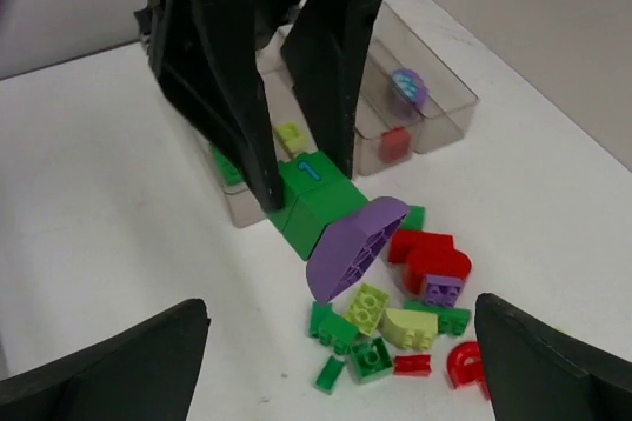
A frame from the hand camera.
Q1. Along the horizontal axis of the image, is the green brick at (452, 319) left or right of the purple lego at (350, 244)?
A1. right

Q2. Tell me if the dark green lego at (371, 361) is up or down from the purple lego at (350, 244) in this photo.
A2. down

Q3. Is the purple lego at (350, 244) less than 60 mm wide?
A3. Yes.

